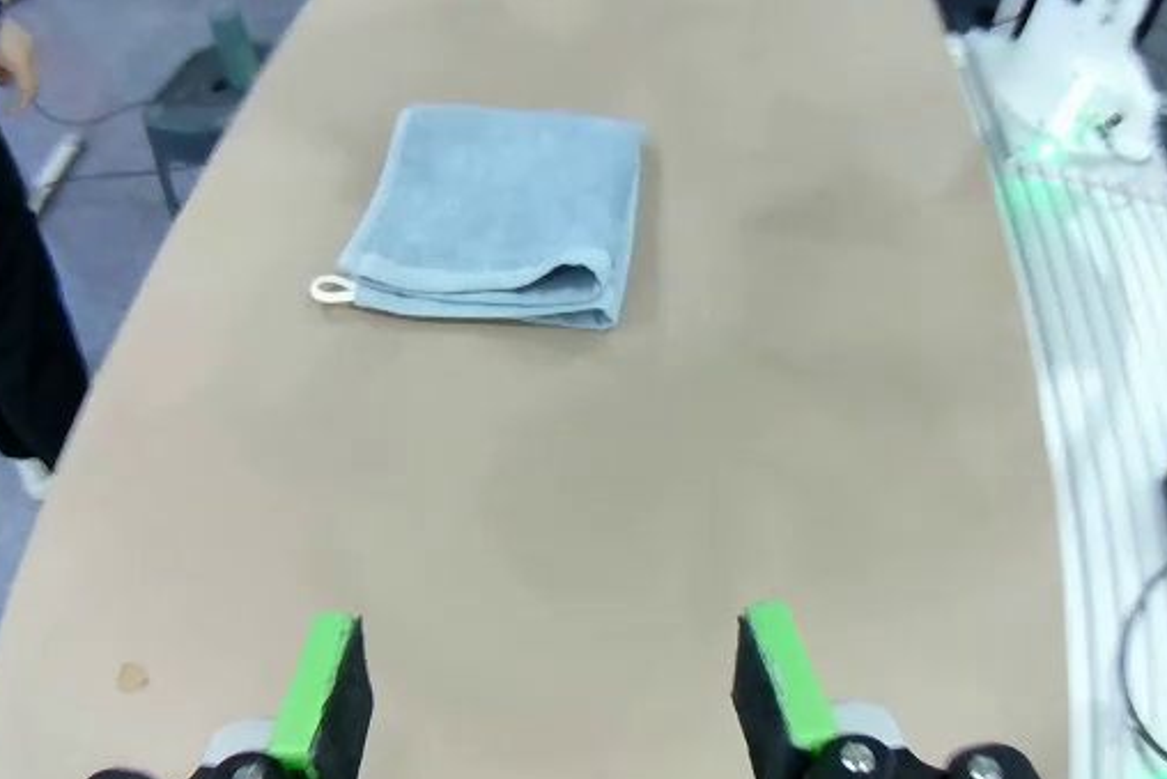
Input: How much is the width of the towel? Roughly is fine.
Output: Around 18 centimetres across.
Input: Can you tell how far the towel is from the camera? Roughly is fine.
Output: Roughly 54 centimetres.
